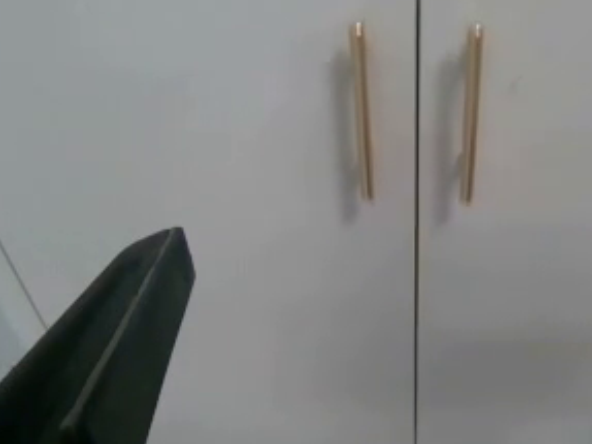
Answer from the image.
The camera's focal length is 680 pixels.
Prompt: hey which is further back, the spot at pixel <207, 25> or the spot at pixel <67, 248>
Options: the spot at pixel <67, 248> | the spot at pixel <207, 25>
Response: the spot at pixel <67, 248>

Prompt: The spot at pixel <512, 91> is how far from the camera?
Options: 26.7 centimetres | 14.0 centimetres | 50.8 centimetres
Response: 50.8 centimetres

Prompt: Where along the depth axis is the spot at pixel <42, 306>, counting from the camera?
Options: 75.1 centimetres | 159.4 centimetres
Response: 75.1 centimetres

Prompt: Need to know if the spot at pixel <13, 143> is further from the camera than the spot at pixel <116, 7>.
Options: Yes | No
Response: Yes

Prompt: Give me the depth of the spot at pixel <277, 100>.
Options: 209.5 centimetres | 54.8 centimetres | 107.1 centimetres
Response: 54.8 centimetres

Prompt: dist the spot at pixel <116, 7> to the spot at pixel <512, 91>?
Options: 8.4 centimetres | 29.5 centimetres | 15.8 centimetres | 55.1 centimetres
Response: 29.5 centimetres

